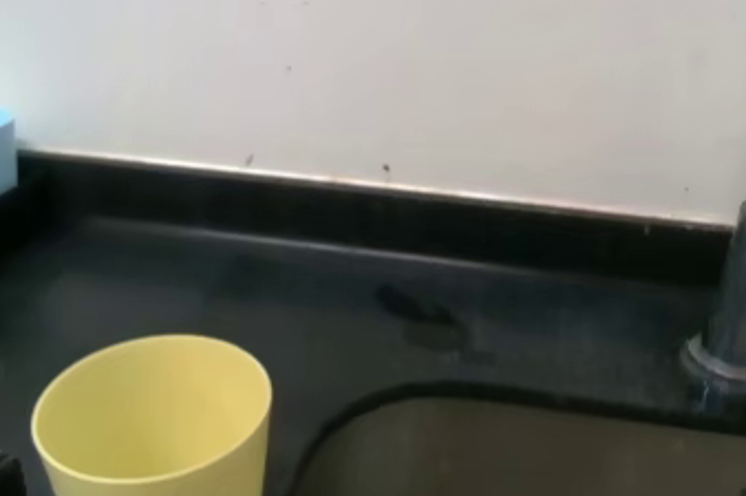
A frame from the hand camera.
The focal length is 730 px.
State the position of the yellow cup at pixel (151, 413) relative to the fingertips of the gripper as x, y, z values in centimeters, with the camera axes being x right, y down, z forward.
(-8.6, 2.9, 17.5)
